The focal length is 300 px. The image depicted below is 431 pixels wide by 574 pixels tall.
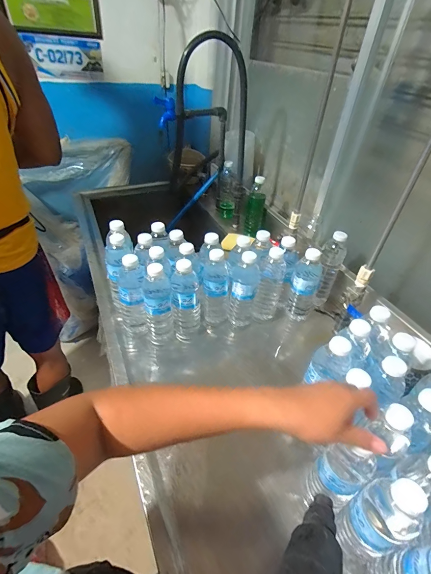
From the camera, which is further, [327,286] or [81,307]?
[81,307]

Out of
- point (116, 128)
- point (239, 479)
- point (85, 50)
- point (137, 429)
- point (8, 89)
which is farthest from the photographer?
point (116, 128)

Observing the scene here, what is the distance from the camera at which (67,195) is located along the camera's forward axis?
142.7 centimetres

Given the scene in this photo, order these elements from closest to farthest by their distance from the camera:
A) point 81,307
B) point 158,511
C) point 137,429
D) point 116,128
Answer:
point 137,429 < point 158,511 < point 116,128 < point 81,307

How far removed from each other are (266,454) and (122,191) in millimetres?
1201

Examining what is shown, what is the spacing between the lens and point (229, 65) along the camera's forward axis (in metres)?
1.24

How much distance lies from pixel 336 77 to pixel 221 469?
0.97 m

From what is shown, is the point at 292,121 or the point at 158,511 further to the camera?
the point at 292,121

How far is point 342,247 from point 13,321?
99.6 centimetres

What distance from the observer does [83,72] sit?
3.934ft

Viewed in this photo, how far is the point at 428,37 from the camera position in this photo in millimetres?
760

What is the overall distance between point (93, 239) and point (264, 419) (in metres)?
0.91

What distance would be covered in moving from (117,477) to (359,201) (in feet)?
4.29

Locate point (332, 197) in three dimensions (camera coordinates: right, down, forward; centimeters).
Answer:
(33.6, -25.7, 85.9)

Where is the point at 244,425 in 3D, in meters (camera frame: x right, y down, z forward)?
(0.030, 0.147, 0.316)

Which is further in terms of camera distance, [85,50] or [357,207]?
[85,50]

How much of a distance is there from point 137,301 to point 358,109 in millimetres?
707

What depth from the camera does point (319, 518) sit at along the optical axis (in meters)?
0.34

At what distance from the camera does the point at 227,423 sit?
31.6cm

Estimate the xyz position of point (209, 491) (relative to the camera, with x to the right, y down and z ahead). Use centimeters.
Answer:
(-0.9, 34.2, 49.8)

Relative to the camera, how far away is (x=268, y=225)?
102.6 cm

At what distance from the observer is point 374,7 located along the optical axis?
62.8 cm

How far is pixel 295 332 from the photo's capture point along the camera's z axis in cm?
79.9
